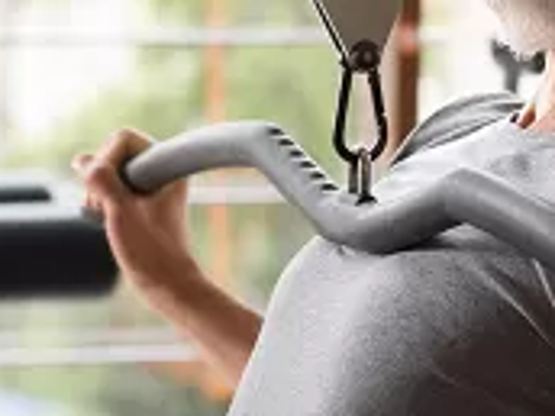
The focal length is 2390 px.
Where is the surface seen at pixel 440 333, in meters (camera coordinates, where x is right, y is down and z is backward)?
(0.09, 0.07, -1.31)

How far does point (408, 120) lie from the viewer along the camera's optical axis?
391 centimetres

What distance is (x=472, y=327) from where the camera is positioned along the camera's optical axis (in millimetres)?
1300

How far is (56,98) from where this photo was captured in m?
4.96

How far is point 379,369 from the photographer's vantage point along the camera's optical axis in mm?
1331

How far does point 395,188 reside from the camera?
1497 mm

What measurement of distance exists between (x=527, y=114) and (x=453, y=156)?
0.05 metres

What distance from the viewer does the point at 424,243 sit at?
1.35 m

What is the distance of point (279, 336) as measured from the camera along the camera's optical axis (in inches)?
57.0

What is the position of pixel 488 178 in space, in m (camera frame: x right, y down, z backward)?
(0.10, -0.01, -1.20)

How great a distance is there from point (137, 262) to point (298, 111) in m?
3.58

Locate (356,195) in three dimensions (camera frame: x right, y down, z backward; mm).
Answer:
(46, -8, -1399)

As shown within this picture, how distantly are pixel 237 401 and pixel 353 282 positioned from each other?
128 millimetres

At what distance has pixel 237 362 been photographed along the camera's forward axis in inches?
66.3

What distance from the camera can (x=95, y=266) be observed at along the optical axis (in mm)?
2528
